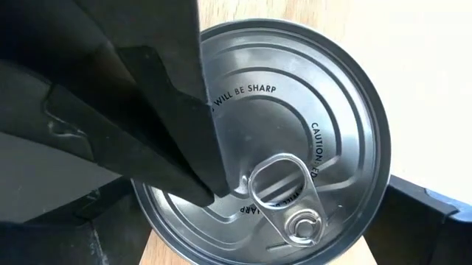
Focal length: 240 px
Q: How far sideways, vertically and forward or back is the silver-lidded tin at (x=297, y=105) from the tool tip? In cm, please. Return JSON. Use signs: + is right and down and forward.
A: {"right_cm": 1.1, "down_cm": -3.5, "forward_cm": -1.4}
